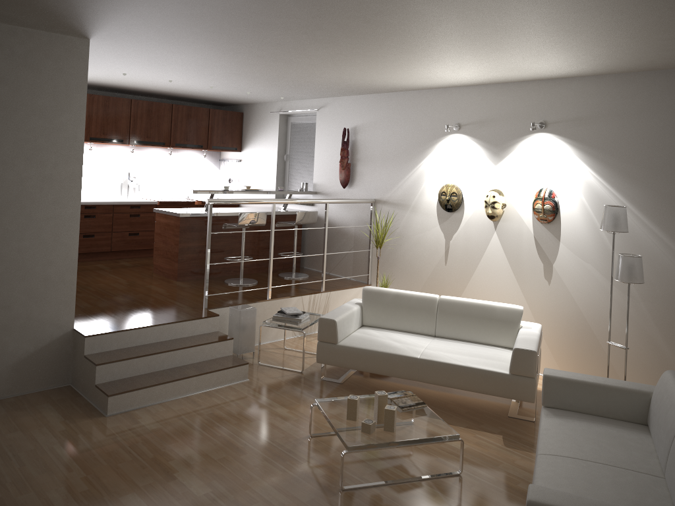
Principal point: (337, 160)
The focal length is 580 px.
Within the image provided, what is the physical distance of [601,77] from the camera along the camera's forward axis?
16.9 feet

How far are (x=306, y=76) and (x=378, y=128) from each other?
1398mm

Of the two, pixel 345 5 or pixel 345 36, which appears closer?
pixel 345 5

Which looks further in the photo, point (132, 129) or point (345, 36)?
point (132, 129)

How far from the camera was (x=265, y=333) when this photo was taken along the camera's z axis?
5985 mm

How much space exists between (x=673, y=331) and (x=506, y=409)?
1.48 m

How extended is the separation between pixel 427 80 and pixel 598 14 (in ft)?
8.90

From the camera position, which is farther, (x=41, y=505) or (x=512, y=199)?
(x=512, y=199)

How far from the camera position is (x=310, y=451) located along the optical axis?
376cm

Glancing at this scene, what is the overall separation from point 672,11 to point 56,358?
16.2 feet

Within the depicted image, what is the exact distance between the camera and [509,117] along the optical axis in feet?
19.0

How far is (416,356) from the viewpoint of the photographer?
4619 mm

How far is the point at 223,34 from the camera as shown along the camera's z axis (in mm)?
4280

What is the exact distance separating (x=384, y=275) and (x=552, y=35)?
3.41 metres

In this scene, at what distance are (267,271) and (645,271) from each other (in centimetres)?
447

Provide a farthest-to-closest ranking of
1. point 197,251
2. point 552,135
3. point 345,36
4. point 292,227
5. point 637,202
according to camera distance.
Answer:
point 292,227, point 197,251, point 552,135, point 637,202, point 345,36

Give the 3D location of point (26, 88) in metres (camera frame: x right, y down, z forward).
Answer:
(-2.37, -0.55, 4.39)

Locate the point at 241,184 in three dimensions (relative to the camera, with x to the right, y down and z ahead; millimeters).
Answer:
(-1532, 375, 9218)

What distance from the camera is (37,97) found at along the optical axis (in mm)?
4452

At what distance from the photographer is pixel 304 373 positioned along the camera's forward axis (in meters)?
5.16

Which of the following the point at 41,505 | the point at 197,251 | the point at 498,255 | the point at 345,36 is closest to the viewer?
the point at 41,505

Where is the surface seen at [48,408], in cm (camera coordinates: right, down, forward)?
(-210, 181, 420)

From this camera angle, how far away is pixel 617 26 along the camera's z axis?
351cm
